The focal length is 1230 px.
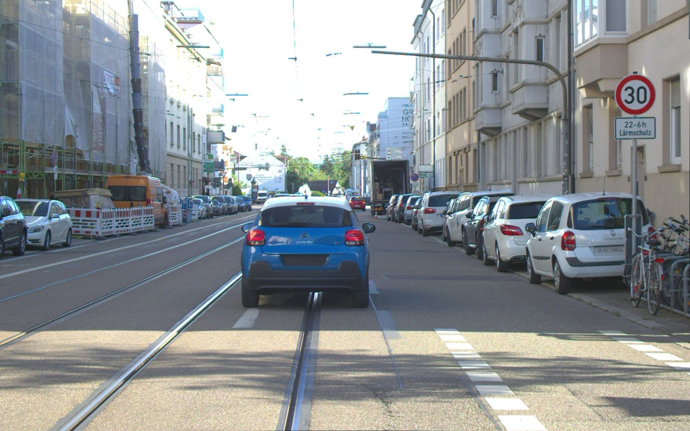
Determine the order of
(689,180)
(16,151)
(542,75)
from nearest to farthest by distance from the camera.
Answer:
1. (689,180)
2. (542,75)
3. (16,151)

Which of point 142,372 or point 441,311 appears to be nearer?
point 142,372

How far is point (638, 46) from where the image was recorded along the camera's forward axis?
30.9m

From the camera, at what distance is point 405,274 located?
22800 mm

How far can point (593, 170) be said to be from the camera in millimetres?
36245

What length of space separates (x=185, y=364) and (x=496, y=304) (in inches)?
276

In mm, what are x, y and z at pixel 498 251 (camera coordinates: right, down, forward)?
(3496, 912, 27592)

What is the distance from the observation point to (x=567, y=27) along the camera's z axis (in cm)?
4088

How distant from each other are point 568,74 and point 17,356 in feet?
103

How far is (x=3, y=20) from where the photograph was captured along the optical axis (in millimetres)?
42186

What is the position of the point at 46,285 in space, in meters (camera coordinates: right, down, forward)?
(-4.77, 1.19, 19.81)

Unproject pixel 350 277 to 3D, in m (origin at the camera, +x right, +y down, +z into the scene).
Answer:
(0.09, 0.83, 15.46)

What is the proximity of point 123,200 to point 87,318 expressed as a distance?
120 ft

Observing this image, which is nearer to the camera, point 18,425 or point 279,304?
point 18,425

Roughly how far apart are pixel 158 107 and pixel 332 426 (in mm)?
64618

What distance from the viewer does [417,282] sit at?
20378 millimetres

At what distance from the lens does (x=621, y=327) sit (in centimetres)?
1417

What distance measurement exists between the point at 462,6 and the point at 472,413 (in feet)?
223

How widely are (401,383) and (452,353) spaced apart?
5.63 feet

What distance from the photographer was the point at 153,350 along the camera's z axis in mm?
11798

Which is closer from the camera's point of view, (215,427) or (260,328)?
(215,427)

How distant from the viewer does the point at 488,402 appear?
8.81 m

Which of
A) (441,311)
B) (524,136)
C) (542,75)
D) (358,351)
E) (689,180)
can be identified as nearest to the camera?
(358,351)
